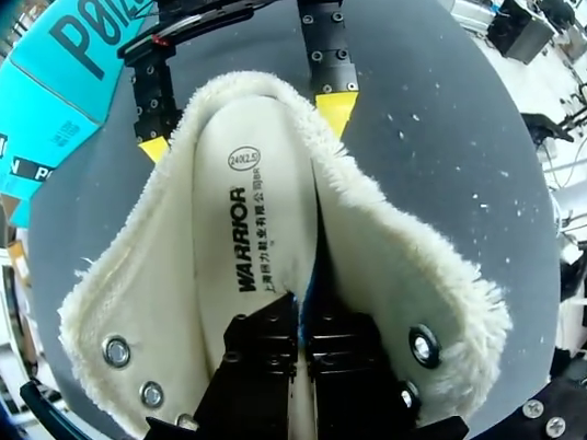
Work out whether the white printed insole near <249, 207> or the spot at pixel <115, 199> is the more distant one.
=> spot at pixel <115, 199>
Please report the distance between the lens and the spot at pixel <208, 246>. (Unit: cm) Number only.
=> 11.2
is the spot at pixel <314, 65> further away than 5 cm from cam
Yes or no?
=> Yes
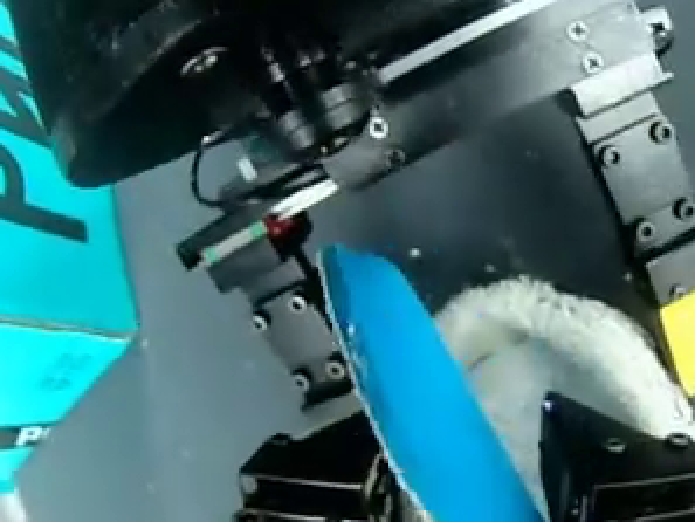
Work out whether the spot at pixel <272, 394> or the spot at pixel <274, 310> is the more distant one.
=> spot at pixel <272, 394>
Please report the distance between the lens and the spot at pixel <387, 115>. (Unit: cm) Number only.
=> 9.6
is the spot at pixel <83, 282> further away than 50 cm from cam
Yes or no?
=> No
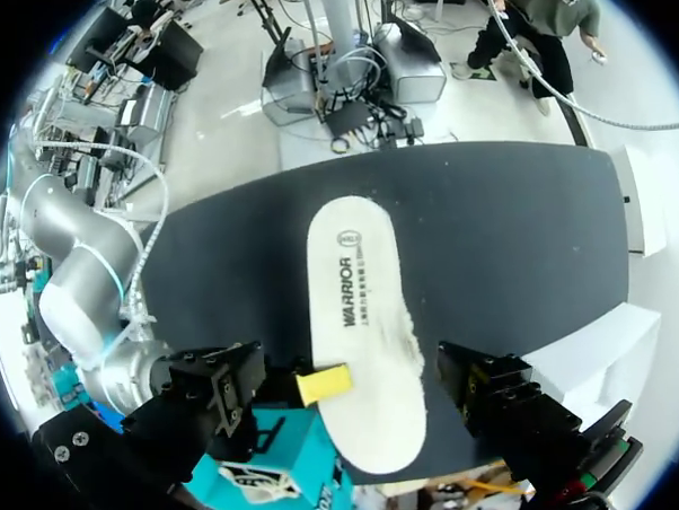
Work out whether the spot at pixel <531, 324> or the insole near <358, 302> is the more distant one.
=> spot at pixel <531, 324>
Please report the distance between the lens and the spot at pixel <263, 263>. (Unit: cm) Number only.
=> 37.0
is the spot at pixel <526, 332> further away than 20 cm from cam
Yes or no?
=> Yes
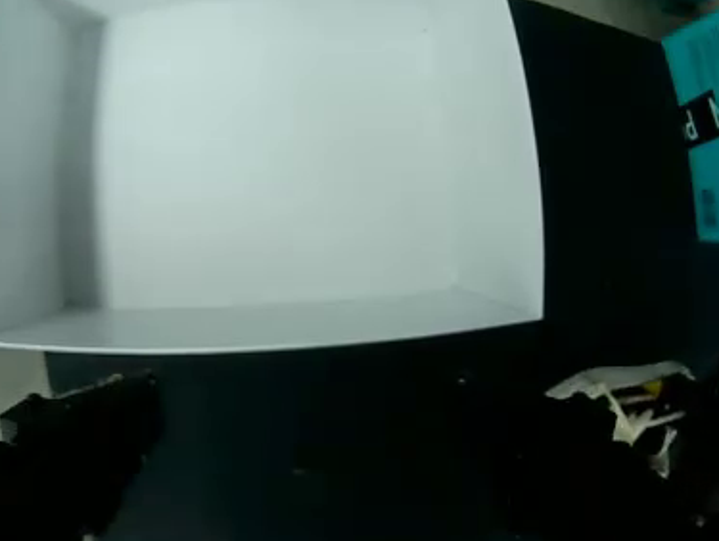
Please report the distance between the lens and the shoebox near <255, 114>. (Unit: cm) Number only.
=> 32.3
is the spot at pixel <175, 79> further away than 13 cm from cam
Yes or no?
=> Yes
